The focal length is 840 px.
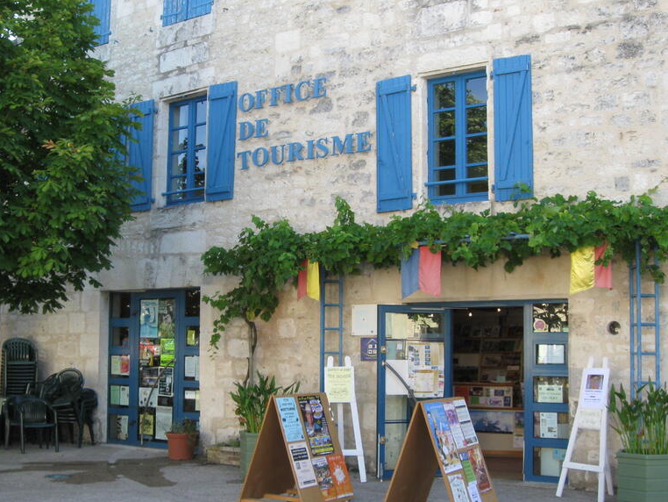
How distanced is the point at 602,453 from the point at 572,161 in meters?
2.89

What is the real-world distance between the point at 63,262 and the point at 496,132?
15.8 ft

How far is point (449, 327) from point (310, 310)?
66.1 inches

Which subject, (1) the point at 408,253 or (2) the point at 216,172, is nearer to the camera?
(1) the point at 408,253

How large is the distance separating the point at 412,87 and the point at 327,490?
15.3ft

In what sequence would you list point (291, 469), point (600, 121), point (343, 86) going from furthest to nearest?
point (343, 86) → point (600, 121) → point (291, 469)

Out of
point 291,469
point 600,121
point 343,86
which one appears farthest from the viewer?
point 343,86

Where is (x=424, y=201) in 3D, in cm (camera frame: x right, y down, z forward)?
(99, -54, 933)

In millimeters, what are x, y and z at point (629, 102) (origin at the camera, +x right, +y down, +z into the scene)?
(2892, -1450, 8399)

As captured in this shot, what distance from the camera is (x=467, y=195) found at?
9145mm

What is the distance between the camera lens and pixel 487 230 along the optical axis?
8.24 m

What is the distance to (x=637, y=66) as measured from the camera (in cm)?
841

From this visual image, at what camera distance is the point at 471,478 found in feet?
21.2

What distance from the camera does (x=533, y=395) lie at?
8886 millimetres

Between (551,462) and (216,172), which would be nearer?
(551,462)

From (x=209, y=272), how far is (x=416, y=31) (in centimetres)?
373

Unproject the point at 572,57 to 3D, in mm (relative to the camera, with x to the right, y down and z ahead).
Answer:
(2420, -1964, 8743)

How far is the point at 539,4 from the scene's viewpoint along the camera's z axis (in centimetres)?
899

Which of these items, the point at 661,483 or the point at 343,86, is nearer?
the point at 661,483

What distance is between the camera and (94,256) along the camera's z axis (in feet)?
30.9

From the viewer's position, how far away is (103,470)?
31.9ft

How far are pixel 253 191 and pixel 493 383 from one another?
159 inches

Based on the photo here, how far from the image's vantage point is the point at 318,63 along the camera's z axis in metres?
10.3
